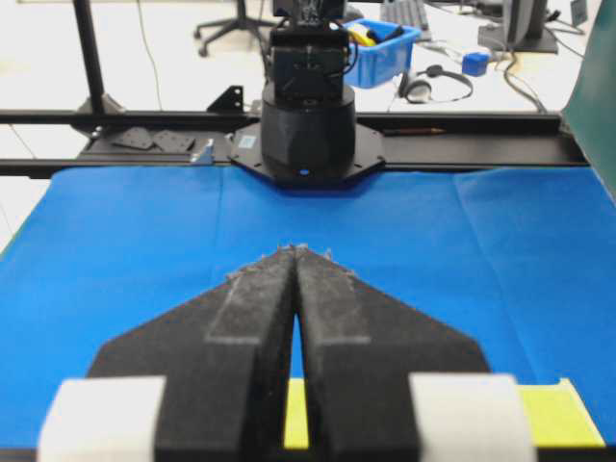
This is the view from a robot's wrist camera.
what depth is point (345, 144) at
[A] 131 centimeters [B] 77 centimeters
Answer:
[B] 77 centimeters
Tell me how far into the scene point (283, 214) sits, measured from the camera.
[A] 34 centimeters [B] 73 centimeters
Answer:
[B] 73 centimeters
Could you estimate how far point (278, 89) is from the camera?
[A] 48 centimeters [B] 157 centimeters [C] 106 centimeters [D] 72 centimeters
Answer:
[D] 72 centimeters
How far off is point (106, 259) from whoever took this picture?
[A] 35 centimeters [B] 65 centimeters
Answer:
[B] 65 centimeters
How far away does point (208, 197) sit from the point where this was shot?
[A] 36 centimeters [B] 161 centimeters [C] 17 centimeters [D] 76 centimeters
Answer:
[D] 76 centimeters
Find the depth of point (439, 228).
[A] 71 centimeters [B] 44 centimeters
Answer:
[A] 71 centimeters
